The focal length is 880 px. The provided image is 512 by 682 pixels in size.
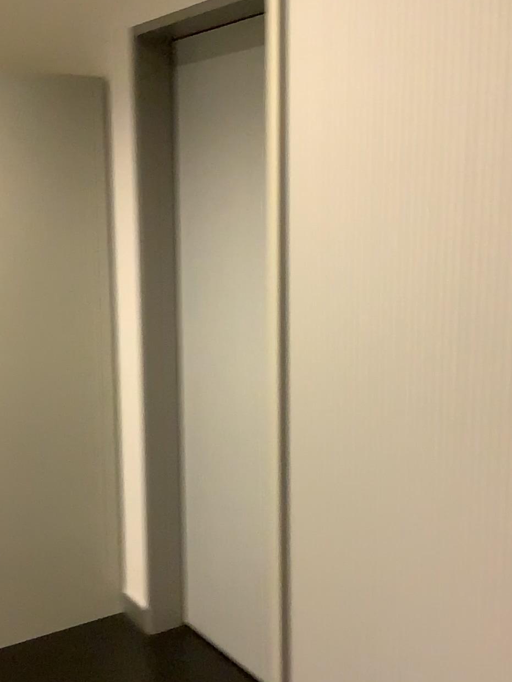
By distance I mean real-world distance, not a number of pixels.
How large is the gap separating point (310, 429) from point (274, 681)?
0.55 m

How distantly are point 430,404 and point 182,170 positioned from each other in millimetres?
1741

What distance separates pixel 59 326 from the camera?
2.93 metres

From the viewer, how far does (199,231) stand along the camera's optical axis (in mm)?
2765

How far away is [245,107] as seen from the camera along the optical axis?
250cm

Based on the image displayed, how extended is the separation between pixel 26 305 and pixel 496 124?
203 cm

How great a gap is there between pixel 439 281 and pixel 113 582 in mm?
2296

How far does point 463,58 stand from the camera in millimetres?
1156

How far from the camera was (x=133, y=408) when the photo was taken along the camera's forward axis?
9.84ft

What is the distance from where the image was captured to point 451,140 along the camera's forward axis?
3.89 feet

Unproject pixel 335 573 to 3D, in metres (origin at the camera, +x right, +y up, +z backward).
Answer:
(0.13, -0.39, -1.49)

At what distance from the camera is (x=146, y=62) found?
2.83 m

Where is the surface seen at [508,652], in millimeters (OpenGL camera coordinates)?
(339, -418, -1190)

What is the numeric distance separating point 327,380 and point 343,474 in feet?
0.52

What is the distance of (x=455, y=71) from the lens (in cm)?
117

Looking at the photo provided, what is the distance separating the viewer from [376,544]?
1.40 m

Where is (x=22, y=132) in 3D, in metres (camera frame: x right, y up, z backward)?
(-0.74, 0.66, -2.77)
